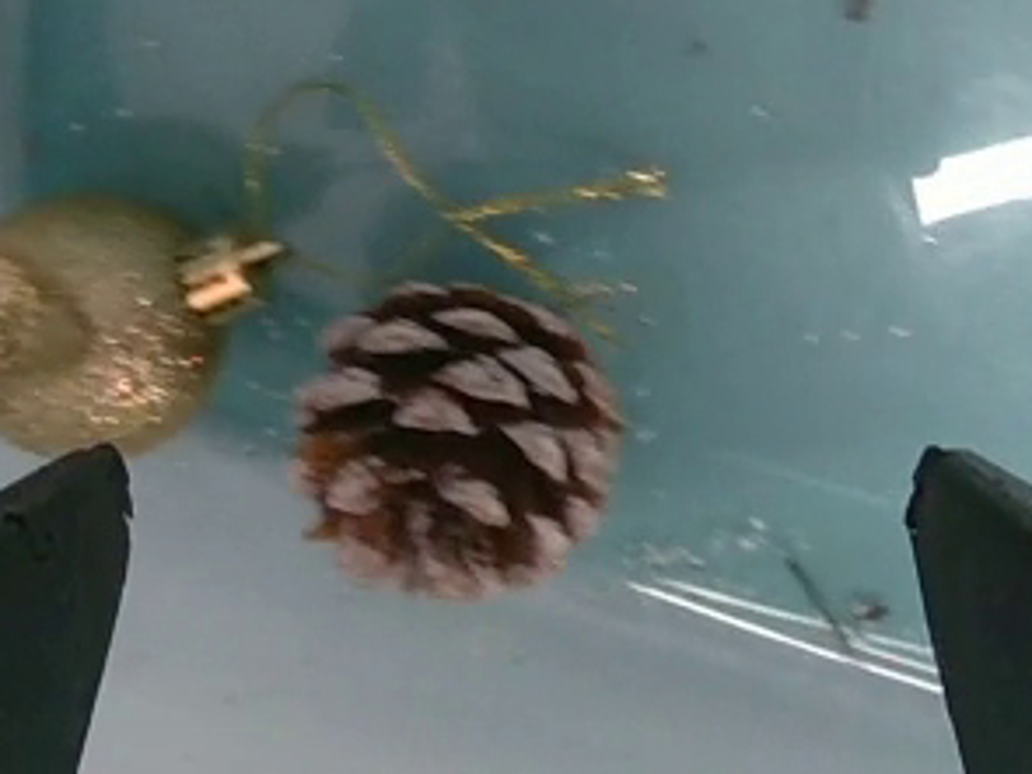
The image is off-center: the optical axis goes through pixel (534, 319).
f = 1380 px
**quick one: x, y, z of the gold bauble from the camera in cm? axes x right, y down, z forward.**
(-5.9, -0.1, 18.0)

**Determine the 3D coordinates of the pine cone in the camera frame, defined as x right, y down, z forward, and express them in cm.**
(-0.9, 1.4, 17.2)

